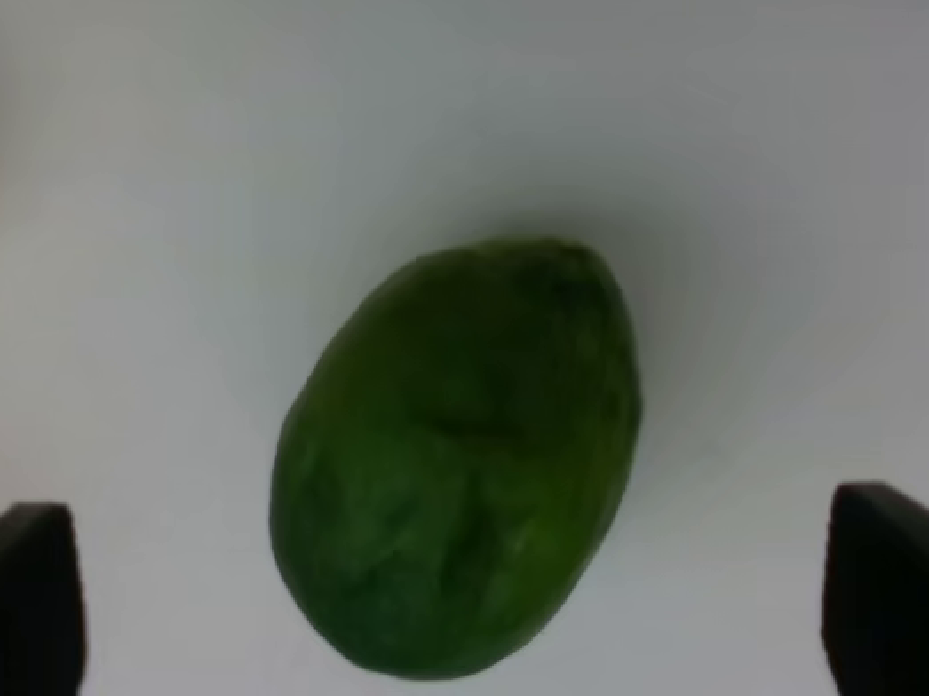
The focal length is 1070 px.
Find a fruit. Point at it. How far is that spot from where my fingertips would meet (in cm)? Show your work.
Where the fingertips would meet: pixel (456, 553), depth ≈ 12.0 cm
Fruit: pixel (457, 446), depth ≈ 16.2 cm
Ahead = object depth − fingertip depth = 16.2 − 12.0 = 4.2 cm
Right of the fingertips ≈ 0.2 cm
Down from the fingertips ≈ -0.5 cm
Straight-line distance = √(ahead² + right² + down²) = √(4.2² + 0.2² + (-0.5)²) = 4.2 cm
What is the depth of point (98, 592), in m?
0.246
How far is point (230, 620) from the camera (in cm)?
24.2
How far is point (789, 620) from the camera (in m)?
0.224
